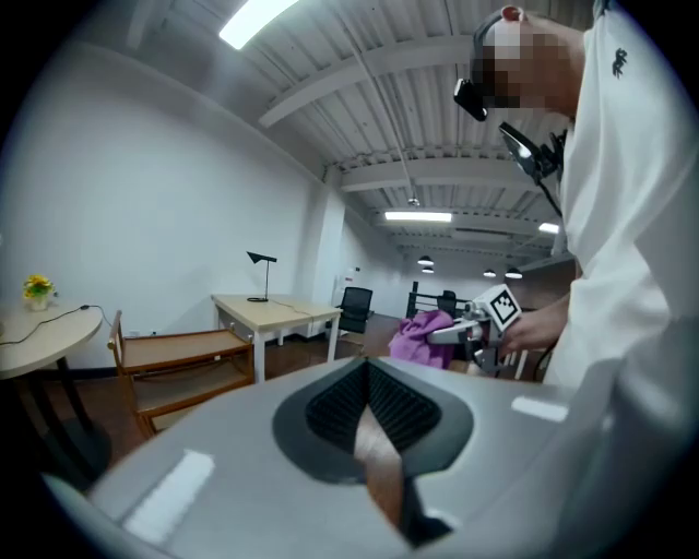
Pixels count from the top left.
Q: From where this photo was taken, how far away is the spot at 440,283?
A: 461.6 cm
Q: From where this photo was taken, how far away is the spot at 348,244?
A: 336.5 cm
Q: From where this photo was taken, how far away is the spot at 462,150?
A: 150.7 cm
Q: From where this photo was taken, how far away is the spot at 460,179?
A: 166.3 cm
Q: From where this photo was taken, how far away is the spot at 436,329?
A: 26.8 cm
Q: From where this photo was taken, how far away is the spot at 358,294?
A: 248.2 cm
